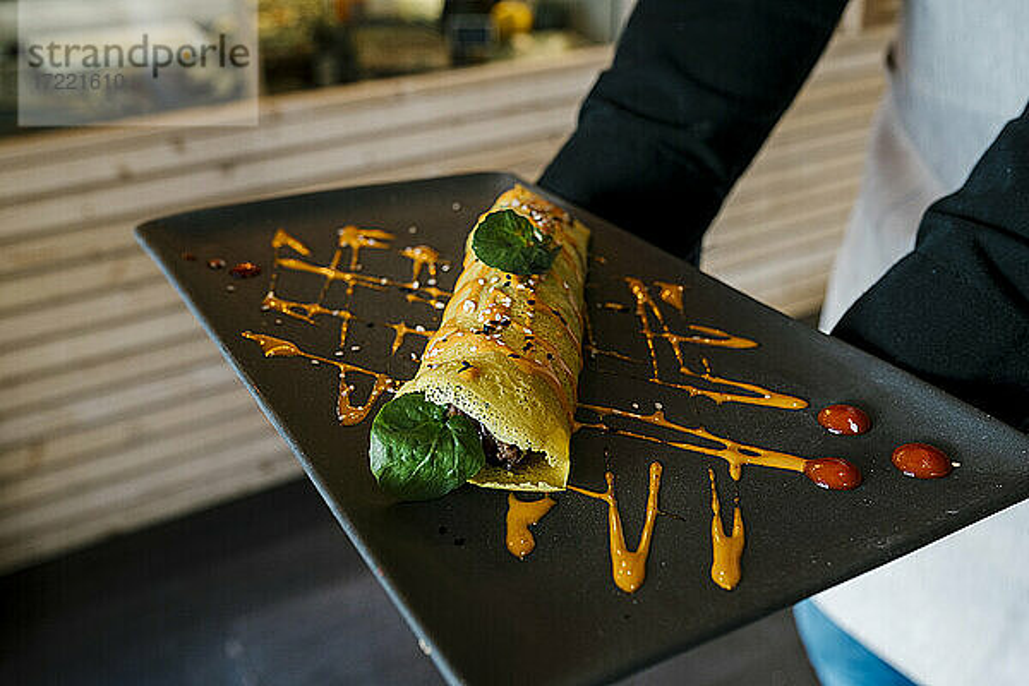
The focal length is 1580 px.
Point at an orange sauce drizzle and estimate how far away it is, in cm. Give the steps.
Location: (704, 434)
Edge pixels: (580, 407), (803, 469)
Apparent size = √((803 - 580)² + (469 - 407)²) = 231 px
Physical size ≈ 8.0 cm
Distance = focal length · physical size / apparent size = 1580 · 8.0 / 231 = 54.7 cm
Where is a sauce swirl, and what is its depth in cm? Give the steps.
Location: (619, 551)
Edge pixels: (628, 592), (650, 463)
Apparent size = √((650 - 628)² + (592 - 463)²) = 131 px
Physical size ≈ 4.1 cm
Distance = focal length · physical size / apparent size = 1580 · 4.1 / 131 = 49.5 cm
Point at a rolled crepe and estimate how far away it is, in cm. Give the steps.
Location: (515, 350)
Edge pixels: (501, 487), (529, 192)
Apparent size = √((529 - 501)² + (487 - 192)²) = 296 px
Physical size ≈ 11.0 cm
Distance = focal length · physical size / apparent size = 1580 · 11.0 / 296 = 58.7 cm
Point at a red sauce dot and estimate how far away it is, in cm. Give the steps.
Location: (921, 460)
Edge pixels: (894, 455), (952, 467)
Apparent size = √((952 - 894)² + (467 - 455)²) = 59 px
Physical size ≈ 2.0 cm
Distance = focal length · physical size / apparent size = 1580 · 2.0 / 59 = 53.6 cm
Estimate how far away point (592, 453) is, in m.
0.555
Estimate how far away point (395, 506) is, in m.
0.522
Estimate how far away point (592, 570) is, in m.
0.497
